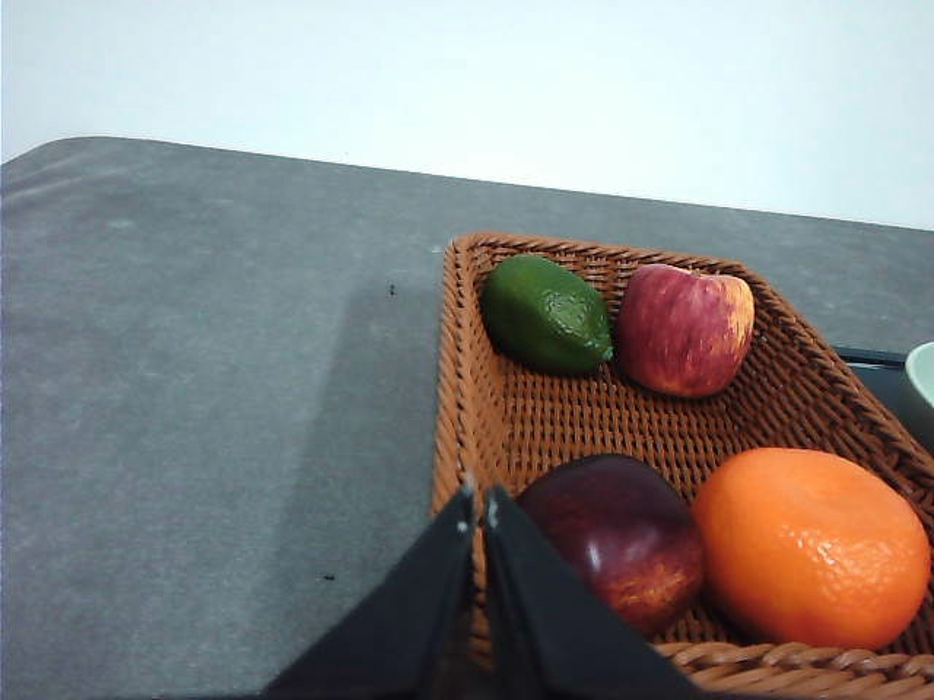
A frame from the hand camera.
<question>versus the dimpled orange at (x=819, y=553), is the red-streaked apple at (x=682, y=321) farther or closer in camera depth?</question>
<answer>farther</answer>
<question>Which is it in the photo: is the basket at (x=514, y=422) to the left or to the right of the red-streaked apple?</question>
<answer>left</answer>
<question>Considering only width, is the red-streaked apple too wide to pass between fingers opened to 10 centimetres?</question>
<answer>no</answer>
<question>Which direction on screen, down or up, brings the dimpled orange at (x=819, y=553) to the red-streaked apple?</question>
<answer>up</answer>
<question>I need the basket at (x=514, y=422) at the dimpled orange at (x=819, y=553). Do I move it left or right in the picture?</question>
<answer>right</answer>
